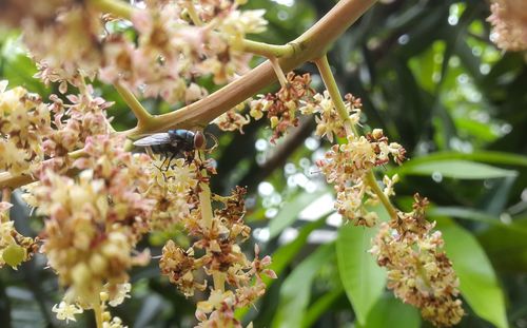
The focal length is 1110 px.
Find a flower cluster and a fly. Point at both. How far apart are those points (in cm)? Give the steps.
Flower cluster: pixel (94, 218), depth ≈ 13.6 cm
Fly: pixel (173, 143), depth ≈ 16.7 cm
Gap in the image plane ≈ 1.2 cm
Depth gap = 16.7 - 13.6 = 3.1 cm
Total distance = √(gap in the image plane² + depth gap²) = √(1.2² + 3.1²) = 3.3 cm
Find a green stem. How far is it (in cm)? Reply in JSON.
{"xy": [351, 128], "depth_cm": 17.3}
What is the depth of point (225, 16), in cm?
14.5
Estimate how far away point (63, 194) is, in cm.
13.8
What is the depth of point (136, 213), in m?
0.14
